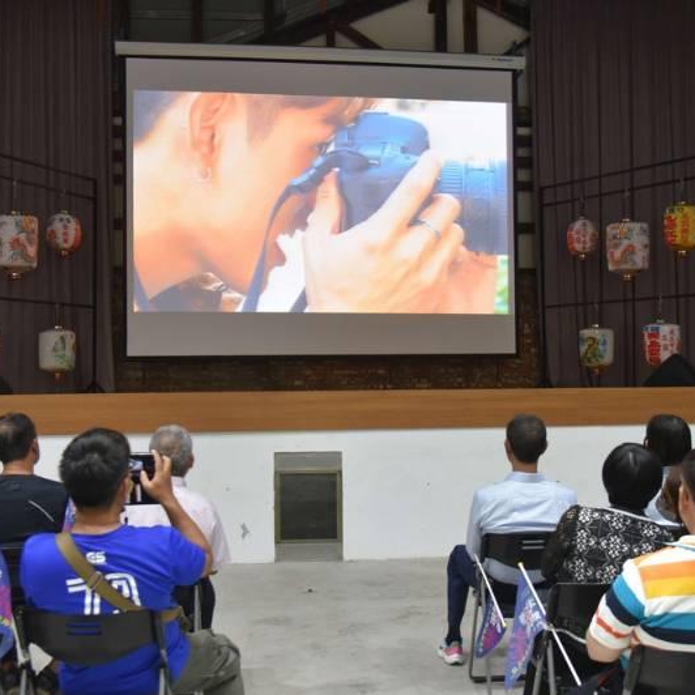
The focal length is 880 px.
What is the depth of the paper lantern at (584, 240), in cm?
695.7
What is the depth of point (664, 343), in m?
6.750
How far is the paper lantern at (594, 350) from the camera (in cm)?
690.6
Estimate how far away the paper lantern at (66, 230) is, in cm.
641.8
